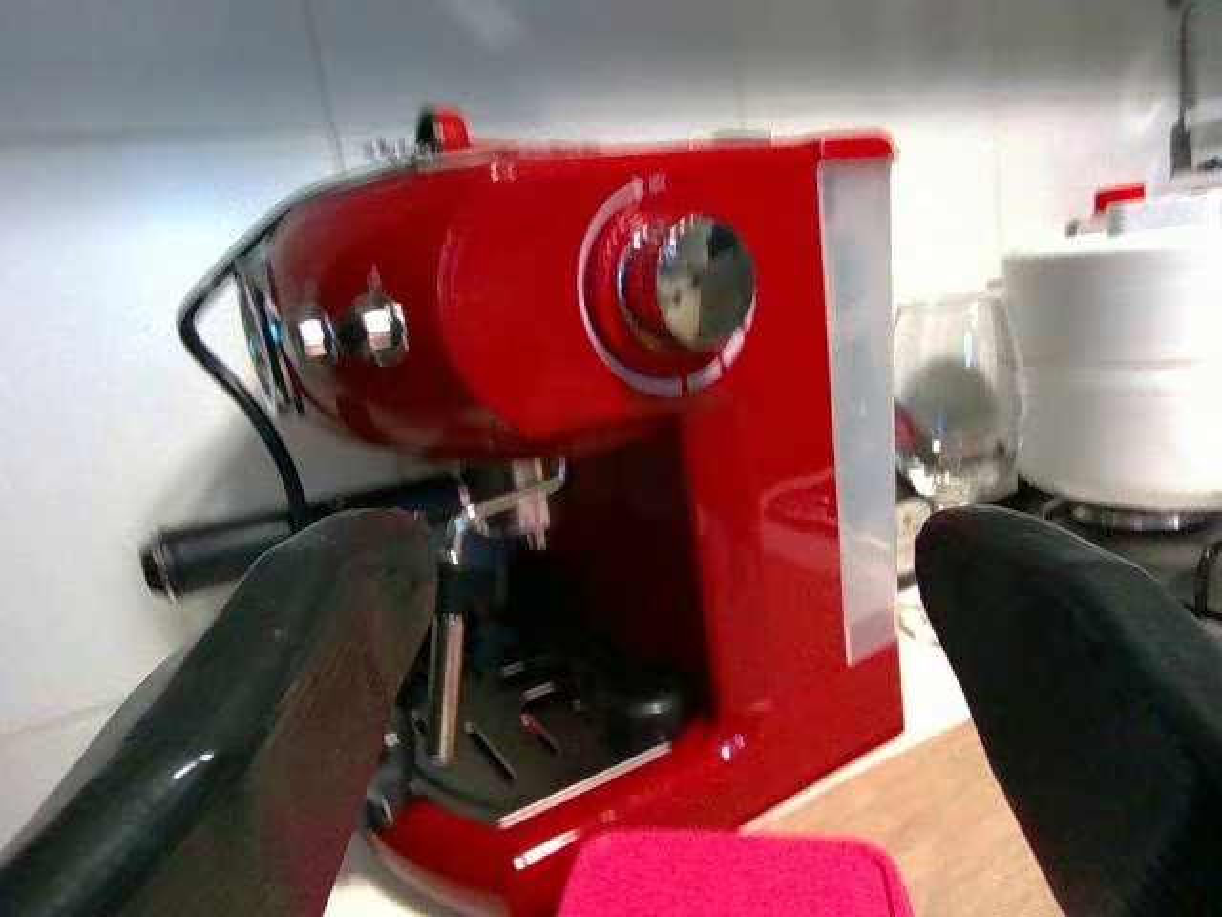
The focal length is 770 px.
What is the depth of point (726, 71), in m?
0.558
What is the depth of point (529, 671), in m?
0.418
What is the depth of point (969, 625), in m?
0.088
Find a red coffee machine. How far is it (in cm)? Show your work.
Pixel: (638, 339)
Edges: (564, 147), (576, 847)
Apparent span = √((576 - 564)² + (847 - 147)²) = 700 px
Actual span ≈ 26.2 cm
Distance from the camera = focal length · actual span / apparent span = 770 · 26.2 / 700 = 28.8 cm
